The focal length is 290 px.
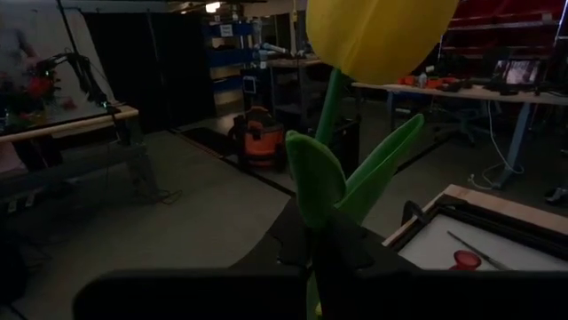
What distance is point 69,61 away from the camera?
2.301m

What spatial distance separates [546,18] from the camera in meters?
2.765

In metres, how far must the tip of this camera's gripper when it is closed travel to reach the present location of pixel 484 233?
0.724

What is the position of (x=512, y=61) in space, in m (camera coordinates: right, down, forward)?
(1.922, -0.855, 2.411)

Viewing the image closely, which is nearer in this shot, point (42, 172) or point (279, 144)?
point (42, 172)

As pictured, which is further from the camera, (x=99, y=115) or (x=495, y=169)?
(x=495, y=169)

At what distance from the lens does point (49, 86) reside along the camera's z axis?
2241 mm

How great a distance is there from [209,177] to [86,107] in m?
1.242

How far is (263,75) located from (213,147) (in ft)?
3.839

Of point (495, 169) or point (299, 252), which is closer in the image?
point (299, 252)

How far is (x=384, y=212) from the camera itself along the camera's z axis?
2254mm

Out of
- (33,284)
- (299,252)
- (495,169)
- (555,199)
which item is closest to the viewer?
(299,252)

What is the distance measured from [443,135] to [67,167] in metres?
3.896

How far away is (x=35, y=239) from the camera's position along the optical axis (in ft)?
7.361

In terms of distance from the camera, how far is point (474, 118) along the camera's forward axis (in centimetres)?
330.5

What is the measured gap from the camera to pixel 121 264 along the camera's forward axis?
1.935 meters

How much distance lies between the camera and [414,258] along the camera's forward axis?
23.99 inches

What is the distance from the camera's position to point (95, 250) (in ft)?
6.852

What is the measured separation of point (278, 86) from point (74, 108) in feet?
7.370

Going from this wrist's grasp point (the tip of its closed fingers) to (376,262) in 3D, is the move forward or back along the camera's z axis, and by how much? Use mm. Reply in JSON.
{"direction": "back", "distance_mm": 49}

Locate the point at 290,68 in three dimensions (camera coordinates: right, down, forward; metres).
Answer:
(0.060, -1.210, 3.710)

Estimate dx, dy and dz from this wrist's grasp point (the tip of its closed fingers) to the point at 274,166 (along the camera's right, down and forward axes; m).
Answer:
(-0.132, 0.024, 3.002)

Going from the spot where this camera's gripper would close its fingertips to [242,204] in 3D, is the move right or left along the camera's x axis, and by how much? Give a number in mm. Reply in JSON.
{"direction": "left", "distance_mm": 387}

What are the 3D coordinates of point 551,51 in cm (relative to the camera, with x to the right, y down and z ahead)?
(259.4, -108.8, 278.2)

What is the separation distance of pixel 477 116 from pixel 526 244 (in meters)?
3.238

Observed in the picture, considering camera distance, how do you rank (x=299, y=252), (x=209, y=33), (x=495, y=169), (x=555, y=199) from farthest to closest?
(x=209, y=33)
(x=495, y=169)
(x=555, y=199)
(x=299, y=252)

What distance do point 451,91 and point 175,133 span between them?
3853mm
